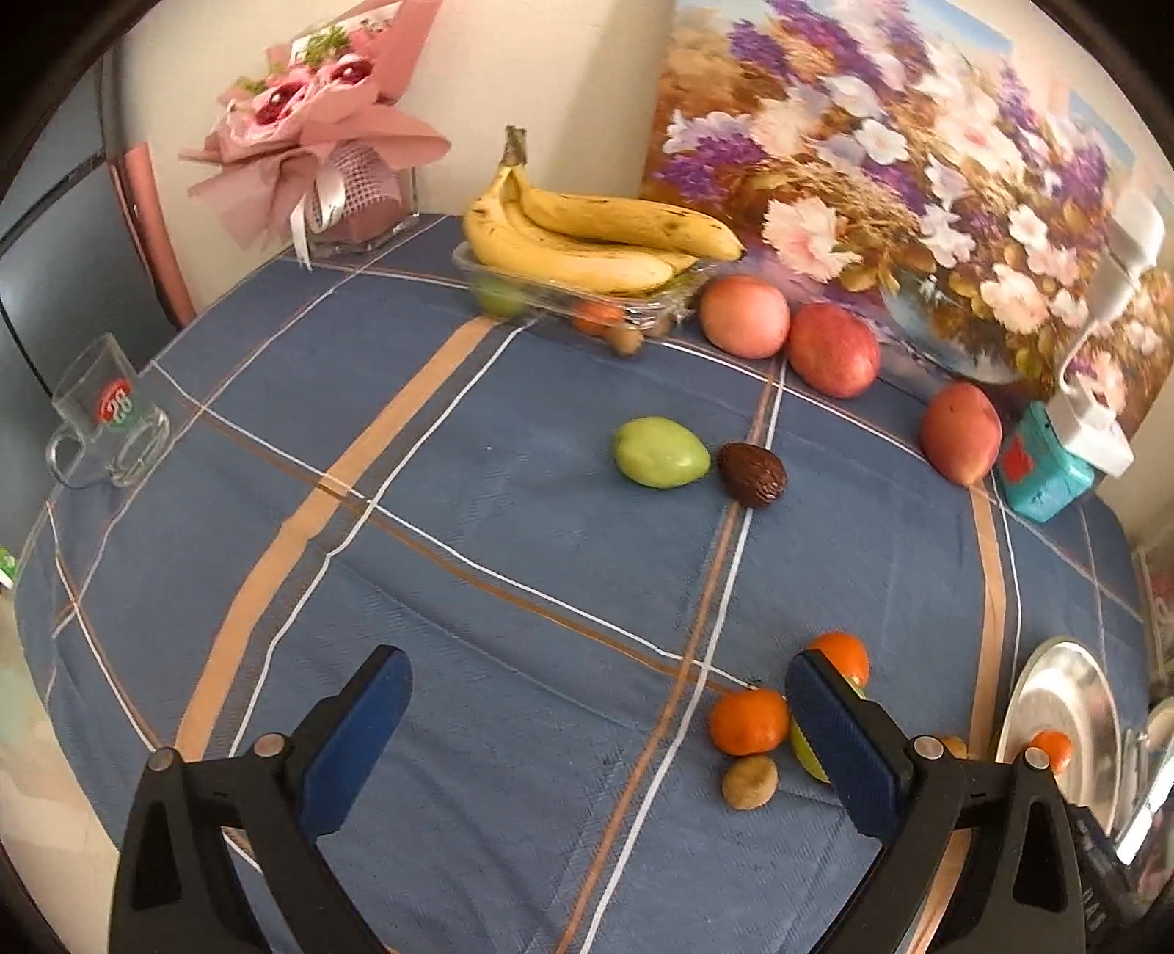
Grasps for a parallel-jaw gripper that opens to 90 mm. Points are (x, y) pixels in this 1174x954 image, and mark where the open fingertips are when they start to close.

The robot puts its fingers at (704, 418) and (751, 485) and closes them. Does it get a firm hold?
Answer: No

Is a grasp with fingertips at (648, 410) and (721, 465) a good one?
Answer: No

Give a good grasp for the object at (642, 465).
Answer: [[617, 515], [685, 423]]

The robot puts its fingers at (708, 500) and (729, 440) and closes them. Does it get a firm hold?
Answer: No

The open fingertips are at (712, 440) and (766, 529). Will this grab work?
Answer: Yes

